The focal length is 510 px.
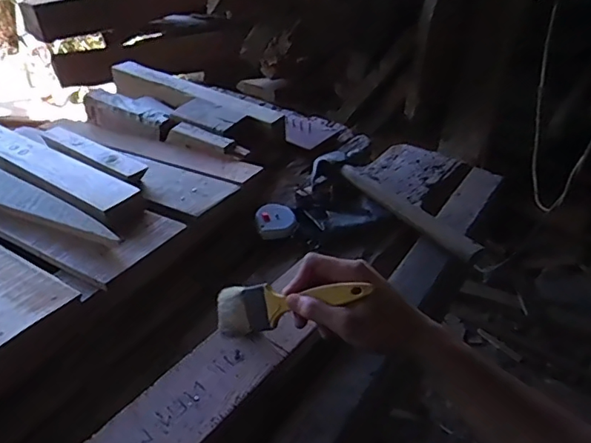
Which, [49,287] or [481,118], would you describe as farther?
[481,118]

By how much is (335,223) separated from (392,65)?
0.92 metres

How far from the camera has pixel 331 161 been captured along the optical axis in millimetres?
779

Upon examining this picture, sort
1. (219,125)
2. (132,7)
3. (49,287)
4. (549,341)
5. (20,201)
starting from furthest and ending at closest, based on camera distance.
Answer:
(132,7), (549,341), (219,125), (20,201), (49,287)

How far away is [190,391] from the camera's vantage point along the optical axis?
0.48 metres

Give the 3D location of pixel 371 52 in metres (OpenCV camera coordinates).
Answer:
(0.216, -0.486, 1.477)

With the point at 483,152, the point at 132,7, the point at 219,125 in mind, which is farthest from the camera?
the point at 132,7

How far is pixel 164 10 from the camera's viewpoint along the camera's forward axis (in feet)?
5.96

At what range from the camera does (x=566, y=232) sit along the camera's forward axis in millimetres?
1583

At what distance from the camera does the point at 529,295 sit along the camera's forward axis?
58.32 inches

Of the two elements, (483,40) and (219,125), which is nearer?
(219,125)

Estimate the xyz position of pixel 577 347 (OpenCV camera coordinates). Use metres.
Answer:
(0.750, 0.337, 1.392)

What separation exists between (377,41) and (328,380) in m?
1.17

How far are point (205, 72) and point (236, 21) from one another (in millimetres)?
360

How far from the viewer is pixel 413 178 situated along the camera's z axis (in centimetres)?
80.5

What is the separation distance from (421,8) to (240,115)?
0.74m

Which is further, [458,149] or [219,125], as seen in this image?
[458,149]

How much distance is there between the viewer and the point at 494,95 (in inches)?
54.96

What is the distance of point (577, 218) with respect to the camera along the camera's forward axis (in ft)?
5.24

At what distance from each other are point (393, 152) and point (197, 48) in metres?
1.33

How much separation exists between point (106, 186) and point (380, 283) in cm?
37.8

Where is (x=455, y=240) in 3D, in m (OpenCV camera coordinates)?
(0.202, 0.024, 0.654)

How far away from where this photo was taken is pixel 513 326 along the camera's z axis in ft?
4.72
